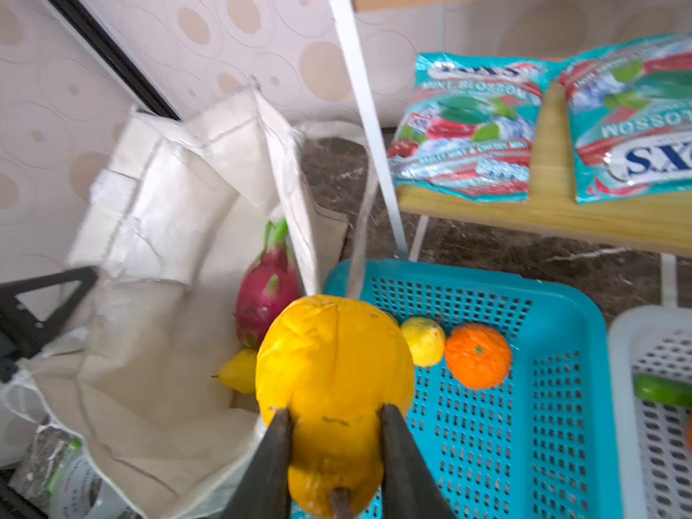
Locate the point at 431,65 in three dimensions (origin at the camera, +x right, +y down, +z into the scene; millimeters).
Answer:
(93, -198, 316)

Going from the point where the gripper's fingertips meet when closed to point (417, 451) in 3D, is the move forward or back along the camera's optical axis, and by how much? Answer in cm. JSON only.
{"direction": "back", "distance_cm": 2.1}

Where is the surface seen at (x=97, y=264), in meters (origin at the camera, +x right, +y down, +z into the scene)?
(-0.278, 0.005, 0.316)

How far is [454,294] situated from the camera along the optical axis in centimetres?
31.9

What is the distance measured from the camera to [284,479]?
0.235 ft

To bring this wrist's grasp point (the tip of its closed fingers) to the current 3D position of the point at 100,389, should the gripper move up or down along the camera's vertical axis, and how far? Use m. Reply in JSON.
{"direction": "down", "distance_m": 0.053}

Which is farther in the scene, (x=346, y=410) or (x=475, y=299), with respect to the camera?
(x=475, y=299)

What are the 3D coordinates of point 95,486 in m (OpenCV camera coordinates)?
(-0.374, 0.316, 0.423)

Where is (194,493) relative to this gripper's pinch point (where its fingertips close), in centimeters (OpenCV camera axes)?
(-8.4, 7.7, 7.1)

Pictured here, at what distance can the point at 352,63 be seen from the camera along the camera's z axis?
6.92 inches

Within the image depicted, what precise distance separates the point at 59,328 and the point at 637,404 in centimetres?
58.4

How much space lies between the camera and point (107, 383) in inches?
9.88

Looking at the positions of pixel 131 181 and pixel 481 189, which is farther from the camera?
pixel 131 181

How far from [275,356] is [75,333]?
0.305m

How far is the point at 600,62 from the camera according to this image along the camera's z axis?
0.258 meters

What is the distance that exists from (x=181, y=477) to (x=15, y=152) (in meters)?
0.620

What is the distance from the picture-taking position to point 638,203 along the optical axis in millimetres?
230

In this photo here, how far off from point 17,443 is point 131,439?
55.9 cm

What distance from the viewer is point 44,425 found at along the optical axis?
49.6cm

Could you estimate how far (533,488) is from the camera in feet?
0.945

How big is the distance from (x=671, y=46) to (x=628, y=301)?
0.241 metres

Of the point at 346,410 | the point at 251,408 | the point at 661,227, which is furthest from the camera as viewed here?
the point at 251,408

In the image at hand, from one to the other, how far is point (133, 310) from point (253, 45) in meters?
0.469

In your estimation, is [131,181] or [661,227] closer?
[661,227]

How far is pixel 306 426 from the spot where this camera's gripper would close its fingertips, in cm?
1.7

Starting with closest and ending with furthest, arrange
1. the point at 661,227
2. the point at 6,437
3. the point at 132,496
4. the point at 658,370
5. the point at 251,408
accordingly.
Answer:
the point at 132,496, the point at 661,227, the point at 658,370, the point at 251,408, the point at 6,437

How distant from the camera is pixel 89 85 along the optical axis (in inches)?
22.38
